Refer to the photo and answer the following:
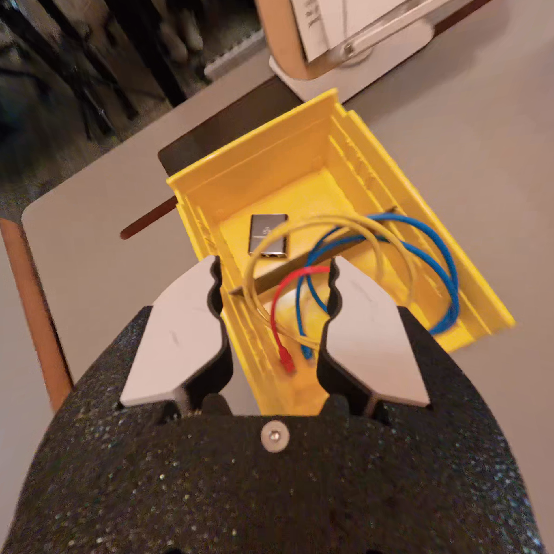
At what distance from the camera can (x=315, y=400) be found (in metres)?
0.257

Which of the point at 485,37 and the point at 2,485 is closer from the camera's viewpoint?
the point at 2,485

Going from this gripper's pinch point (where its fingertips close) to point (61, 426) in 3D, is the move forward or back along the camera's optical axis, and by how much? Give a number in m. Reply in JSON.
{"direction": "back", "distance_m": 0.089}

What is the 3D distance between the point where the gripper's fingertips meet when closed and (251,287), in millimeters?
94

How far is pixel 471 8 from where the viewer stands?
1.203ft

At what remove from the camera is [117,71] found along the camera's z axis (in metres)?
1.490

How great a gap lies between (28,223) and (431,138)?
2.217ft

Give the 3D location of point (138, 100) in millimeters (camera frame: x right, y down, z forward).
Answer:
(-841, -1072, 1413)

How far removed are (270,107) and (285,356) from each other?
1.290 ft

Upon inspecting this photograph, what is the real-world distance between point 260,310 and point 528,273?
320 millimetres

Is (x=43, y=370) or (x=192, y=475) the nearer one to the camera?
(x=192, y=475)

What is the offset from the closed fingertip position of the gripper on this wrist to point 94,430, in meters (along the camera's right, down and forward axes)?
(-0.042, 0.046, -0.090)

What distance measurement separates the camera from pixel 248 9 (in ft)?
4.723

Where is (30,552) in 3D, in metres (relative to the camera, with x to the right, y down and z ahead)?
(-0.040, 0.045, 0.038)

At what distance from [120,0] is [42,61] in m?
2.043

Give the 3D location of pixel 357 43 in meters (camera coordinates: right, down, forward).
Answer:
(0.087, -0.253, 0.252)

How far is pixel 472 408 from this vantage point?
0.058 metres

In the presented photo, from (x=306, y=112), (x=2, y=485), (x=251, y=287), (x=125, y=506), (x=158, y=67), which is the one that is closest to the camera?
(x=125, y=506)

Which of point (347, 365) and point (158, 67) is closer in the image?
point (347, 365)

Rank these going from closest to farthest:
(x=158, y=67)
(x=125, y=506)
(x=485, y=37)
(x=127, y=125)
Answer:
(x=125, y=506), (x=485, y=37), (x=158, y=67), (x=127, y=125)

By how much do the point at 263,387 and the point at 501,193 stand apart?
378 millimetres

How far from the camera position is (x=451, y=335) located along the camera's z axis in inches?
9.21

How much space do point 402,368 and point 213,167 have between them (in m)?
0.276

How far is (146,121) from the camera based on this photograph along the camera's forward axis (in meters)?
1.366

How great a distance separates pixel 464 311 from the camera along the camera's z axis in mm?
219

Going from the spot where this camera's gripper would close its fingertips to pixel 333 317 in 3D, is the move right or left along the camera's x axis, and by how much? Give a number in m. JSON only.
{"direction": "right", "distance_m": 0.021}

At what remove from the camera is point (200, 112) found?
0.407 meters
